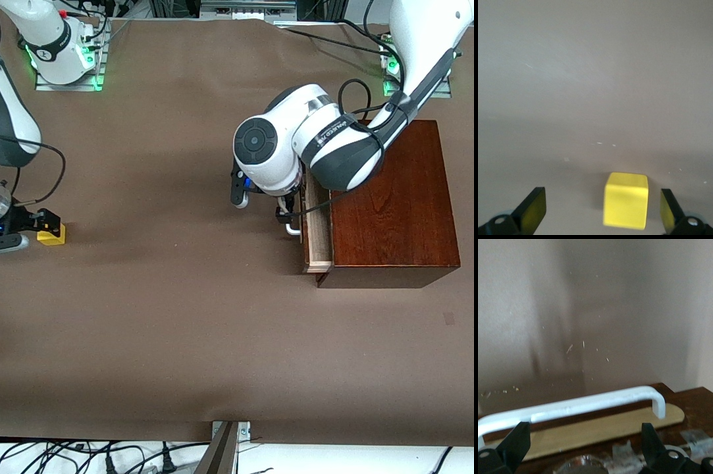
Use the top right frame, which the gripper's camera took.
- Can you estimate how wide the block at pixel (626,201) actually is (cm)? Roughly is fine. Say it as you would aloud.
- five centimetres
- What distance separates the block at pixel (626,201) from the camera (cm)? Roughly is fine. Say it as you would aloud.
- twenty-two centimetres
